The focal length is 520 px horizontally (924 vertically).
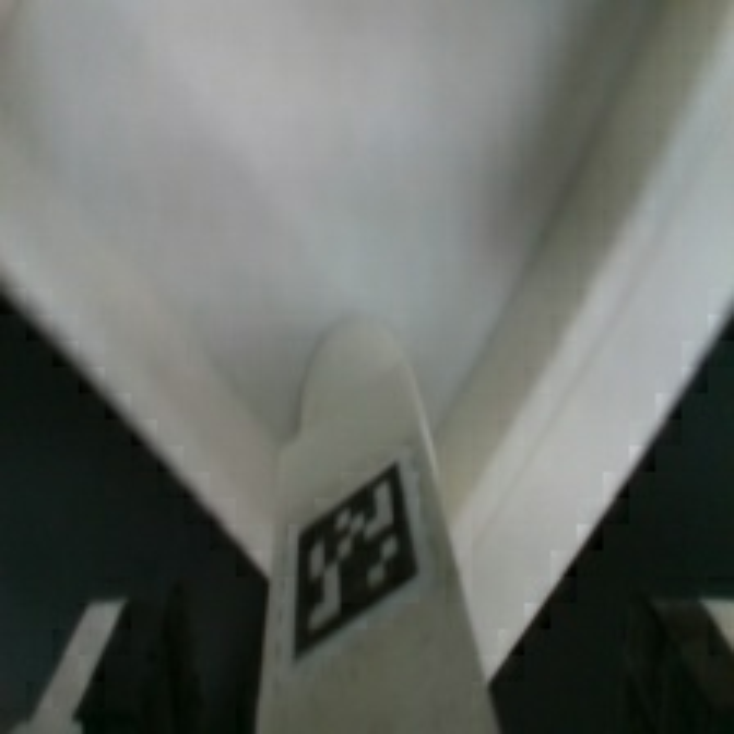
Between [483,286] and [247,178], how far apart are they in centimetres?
6.5

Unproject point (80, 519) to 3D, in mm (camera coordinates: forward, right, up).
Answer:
(148, -83, -25)

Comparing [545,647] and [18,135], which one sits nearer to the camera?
[18,135]

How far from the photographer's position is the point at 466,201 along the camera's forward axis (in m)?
0.137

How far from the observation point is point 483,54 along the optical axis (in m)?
0.129

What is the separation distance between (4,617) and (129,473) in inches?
1.88

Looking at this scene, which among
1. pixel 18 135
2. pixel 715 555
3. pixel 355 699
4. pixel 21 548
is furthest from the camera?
pixel 715 555

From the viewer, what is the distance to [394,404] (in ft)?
0.354

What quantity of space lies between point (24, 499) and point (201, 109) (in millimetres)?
81

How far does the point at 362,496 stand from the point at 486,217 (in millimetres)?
64

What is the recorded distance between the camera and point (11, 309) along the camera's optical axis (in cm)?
13.3

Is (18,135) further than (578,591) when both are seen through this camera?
No

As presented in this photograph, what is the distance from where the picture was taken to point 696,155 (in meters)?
0.112

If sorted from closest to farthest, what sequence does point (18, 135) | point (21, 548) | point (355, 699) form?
point (355, 699)
point (18, 135)
point (21, 548)

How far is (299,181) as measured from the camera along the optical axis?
132 mm

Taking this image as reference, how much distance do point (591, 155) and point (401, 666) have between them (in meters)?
0.100

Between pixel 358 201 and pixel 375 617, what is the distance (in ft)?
0.241

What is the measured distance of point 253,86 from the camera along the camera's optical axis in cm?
12.6

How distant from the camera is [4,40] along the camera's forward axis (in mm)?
119

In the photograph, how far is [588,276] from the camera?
0.387 ft

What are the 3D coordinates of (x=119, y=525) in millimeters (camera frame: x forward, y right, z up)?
(149, -73, -27)

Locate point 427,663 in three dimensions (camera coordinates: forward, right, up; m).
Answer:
(0.067, 0.007, -0.022)

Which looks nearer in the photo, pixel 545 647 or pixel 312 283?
pixel 312 283
